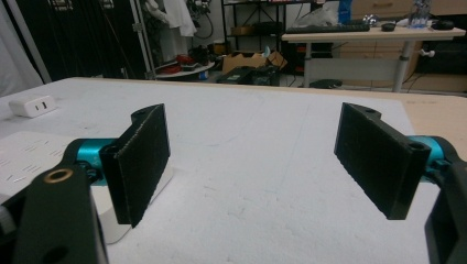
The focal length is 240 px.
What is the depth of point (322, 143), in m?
0.267
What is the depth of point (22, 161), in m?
0.228
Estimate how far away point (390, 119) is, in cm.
30.4
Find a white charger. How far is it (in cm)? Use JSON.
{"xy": [31, 106], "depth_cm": 41.5}
